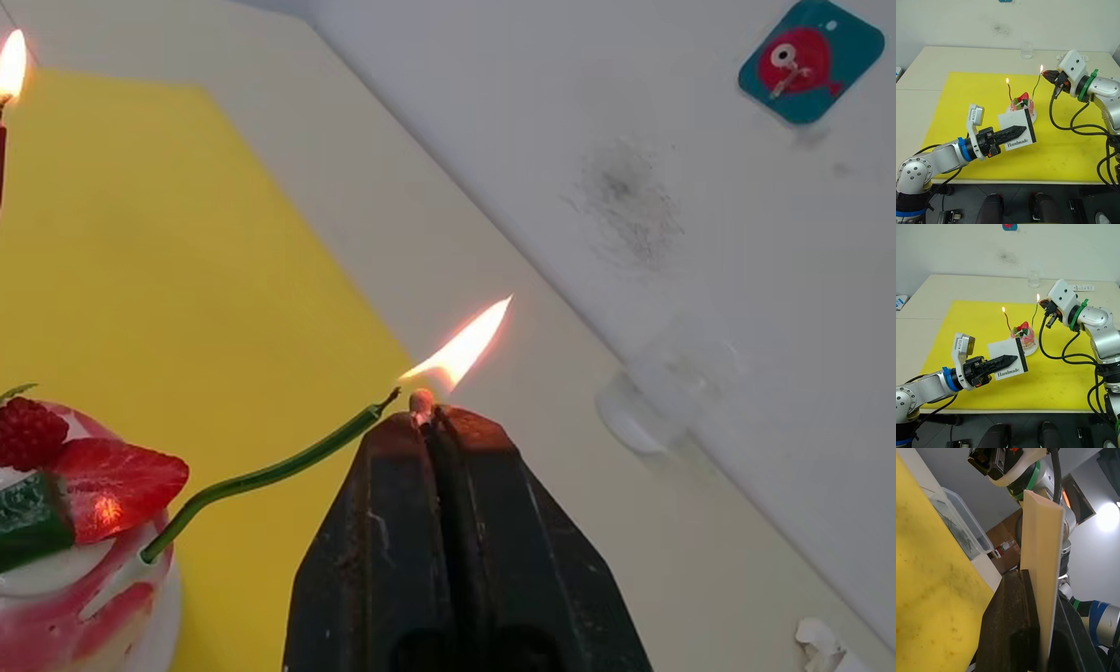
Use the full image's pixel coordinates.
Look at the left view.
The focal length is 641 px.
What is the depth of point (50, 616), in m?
0.150
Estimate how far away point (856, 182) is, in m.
0.464
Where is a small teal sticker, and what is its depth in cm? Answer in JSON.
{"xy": [813, 50], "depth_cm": 47.0}
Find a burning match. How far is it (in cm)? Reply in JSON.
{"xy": [422, 402], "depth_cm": 10.1}
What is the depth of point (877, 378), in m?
0.473
